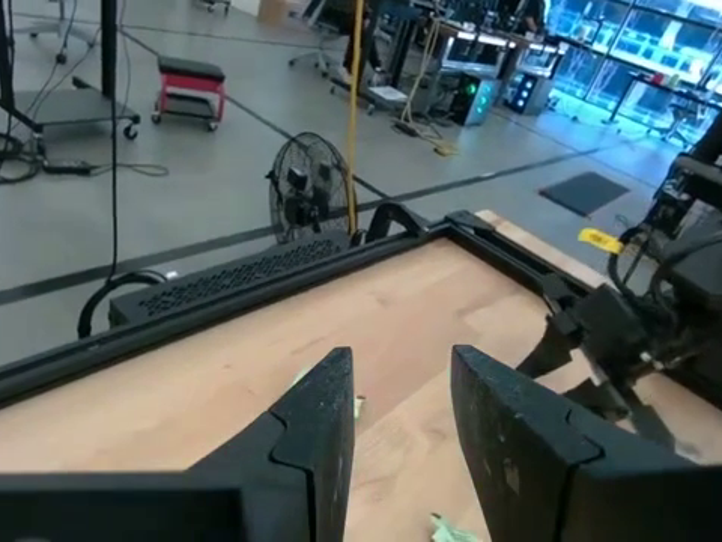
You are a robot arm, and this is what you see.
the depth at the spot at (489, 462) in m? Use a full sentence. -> Relative to the camera, the spot at (489, 462) sits at a depth of 0.08 m.
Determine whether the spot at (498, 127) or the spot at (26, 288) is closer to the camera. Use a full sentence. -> Comparing the spot at (498, 127) with the spot at (26, 288), the nearer to the camera is the spot at (26, 288).
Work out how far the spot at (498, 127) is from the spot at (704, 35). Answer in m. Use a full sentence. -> The distance separating the spot at (498, 127) and the spot at (704, 35) is roughly 1.88 m.
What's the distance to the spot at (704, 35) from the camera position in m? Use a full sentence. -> Measured from the camera, the spot at (704, 35) is 4.29 m away.
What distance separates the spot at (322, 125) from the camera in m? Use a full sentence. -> The camera's distance to the spot at (322, 125) comes out to 3.69 m.
